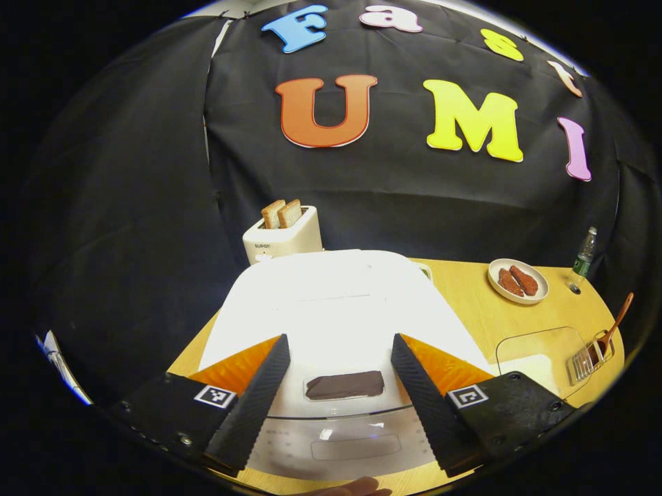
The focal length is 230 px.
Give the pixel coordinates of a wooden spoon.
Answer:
(618, 320)

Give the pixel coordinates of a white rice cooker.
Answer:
(336, 310)

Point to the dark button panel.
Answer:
(344, 384)

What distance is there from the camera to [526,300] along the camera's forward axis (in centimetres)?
33.6

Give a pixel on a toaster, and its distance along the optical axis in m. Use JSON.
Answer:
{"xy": [283, 238], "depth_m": 0.419}

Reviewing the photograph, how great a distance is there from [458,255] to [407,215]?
0.247 metres

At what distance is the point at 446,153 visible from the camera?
509 mm

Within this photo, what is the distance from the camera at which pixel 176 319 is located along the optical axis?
0.616m

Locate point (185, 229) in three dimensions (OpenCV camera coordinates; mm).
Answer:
(-486, -74, 614)

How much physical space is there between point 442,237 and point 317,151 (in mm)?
484

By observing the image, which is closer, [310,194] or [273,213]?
[273,213]

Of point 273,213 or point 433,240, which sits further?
point 433,240

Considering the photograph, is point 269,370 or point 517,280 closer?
point 269,370

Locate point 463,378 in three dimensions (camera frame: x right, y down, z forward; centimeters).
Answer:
(6.5, 7.4, 7.6)

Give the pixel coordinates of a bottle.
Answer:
(584, 257)

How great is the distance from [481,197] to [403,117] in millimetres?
359

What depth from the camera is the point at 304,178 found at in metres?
0.623

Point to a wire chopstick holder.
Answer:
[591,357]

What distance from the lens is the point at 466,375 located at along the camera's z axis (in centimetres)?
7.8

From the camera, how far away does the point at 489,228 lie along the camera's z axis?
58.3 centimetres

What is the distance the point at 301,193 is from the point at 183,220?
0.405 metres

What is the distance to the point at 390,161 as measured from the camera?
1.830ft

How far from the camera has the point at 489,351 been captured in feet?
0.878
